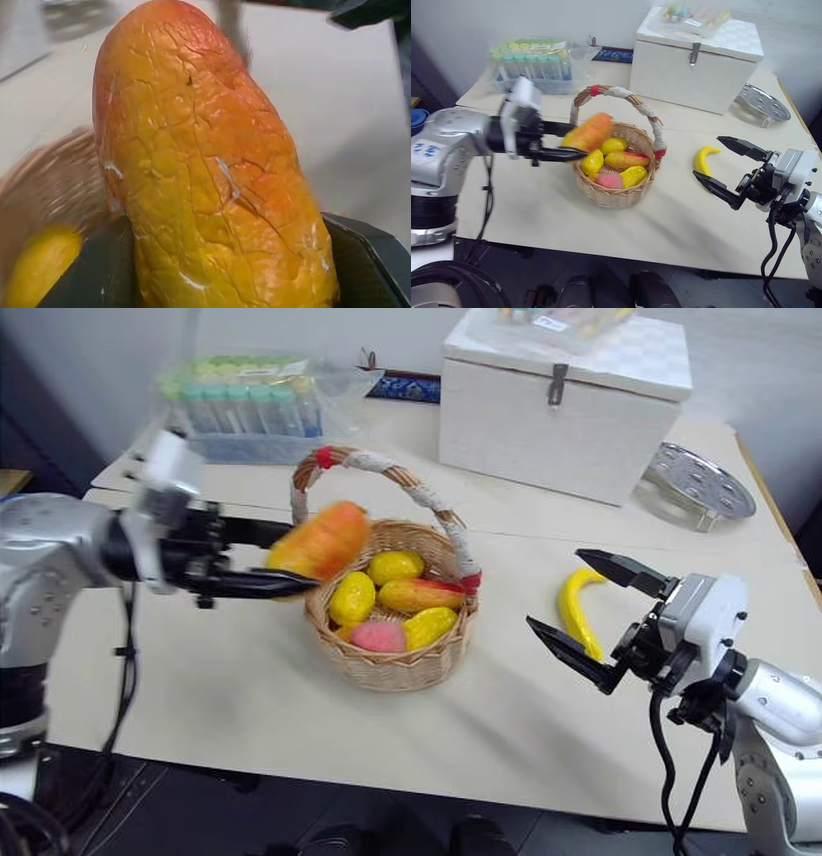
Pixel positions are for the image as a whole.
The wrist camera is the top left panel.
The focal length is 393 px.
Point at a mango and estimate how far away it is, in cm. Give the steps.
Pixel: (213, 216)
Edge pixels: (134, 237), (311, 199)
Span in pixels = √((311 − 134)² + (237 − 199)²) = 181 px
Physical span ≈ 3.7 cm
Distance from the camera = focal length × physical span ÷ span in pixels = 393 × 3.7 ÷ 181 = 8.0 cm
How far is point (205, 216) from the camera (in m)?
0.07
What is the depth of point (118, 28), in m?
0.09
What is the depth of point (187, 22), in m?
0.09
